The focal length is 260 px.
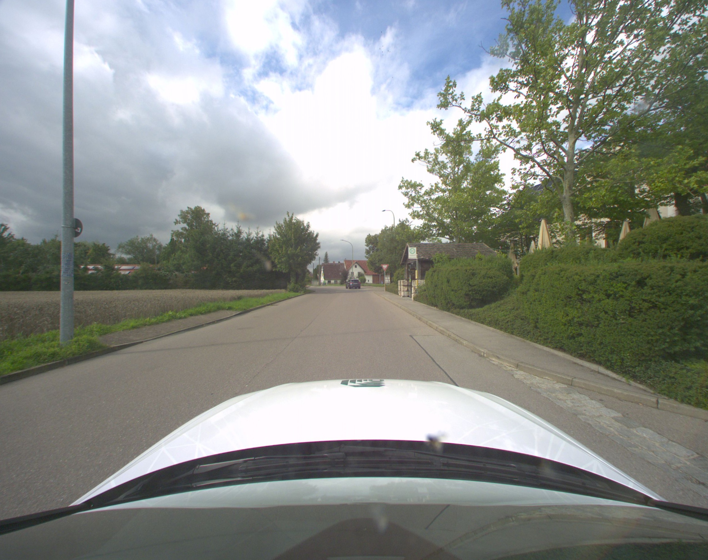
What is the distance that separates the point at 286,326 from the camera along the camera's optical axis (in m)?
8.86

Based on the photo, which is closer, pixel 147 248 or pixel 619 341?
pixel 619 341

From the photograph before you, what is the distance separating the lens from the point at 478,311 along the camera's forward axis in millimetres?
7896

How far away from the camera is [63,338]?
217 inches

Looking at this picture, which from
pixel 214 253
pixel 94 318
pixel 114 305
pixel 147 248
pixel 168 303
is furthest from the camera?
pixel 147 248

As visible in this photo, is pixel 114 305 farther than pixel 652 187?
Yes

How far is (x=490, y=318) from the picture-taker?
23.2 feet

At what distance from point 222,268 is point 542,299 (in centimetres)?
3567

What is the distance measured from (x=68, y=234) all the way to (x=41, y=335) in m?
2.30

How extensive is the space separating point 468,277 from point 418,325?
2182 millimetres

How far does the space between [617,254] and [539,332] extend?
6.26 ft

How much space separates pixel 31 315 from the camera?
260 inches

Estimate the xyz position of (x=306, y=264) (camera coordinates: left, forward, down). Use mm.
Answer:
(6738, 33880, -1804)

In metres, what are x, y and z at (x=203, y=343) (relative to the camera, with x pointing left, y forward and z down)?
(3.94, 6.73, 1.62)

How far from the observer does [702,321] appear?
3.18 m

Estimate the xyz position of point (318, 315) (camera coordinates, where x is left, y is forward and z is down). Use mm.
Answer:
(1808, 11700, 1600)

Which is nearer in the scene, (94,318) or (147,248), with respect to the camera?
(94,318)

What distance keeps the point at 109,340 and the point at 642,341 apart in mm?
10322

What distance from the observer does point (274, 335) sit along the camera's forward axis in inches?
298

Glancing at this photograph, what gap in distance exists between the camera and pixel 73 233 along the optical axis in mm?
5677

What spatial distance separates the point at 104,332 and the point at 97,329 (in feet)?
0.53

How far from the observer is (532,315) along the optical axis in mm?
5316

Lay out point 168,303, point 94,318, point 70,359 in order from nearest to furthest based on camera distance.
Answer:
point 70,359 → point 94,318 → point 168,303
